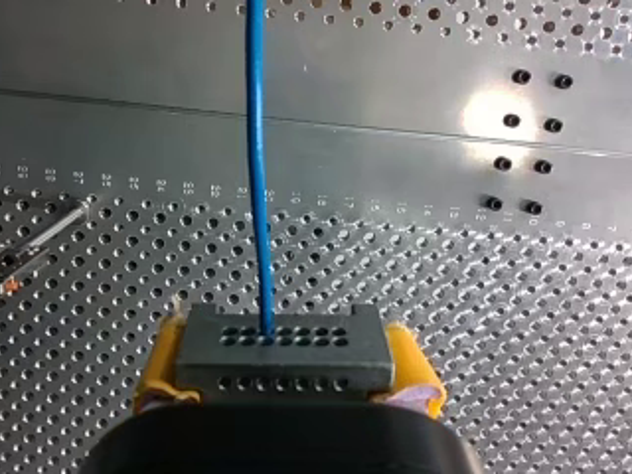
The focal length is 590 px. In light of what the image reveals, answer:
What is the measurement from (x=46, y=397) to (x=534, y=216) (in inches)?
16.16

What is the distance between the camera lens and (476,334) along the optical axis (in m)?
0.483

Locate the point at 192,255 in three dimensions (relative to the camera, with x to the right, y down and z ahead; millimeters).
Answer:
(-94, 14, 449)

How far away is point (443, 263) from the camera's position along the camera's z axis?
465 mm

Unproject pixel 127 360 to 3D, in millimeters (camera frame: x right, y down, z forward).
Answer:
(-153, 100, 471)

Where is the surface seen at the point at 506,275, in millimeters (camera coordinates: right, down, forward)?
(147, 30, 471)

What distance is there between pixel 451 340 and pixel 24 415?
356 millimetres

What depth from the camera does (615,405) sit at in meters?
0.510

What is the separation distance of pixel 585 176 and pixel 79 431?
0.445m

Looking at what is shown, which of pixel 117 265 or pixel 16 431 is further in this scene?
pixel 16 431

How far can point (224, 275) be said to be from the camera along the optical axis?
1.491 ft

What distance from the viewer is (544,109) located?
438mm

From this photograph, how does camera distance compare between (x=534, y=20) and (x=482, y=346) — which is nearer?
(x=534, y=20)

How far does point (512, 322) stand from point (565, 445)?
0.413ft

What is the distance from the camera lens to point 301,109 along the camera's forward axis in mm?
425

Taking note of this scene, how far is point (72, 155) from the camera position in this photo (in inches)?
16.60

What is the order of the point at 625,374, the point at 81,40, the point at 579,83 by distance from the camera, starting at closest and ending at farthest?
the point at 81,40
the point at 579,83
the point at 625,374

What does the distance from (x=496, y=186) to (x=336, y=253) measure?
12.7 centimetres

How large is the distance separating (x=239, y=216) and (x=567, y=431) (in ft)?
1.087

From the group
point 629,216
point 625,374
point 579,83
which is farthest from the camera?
point 625,374

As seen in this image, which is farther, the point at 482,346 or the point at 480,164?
the point at 482,346

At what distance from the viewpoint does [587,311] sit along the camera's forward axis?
19.10 inches

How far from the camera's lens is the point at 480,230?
0.460 meters
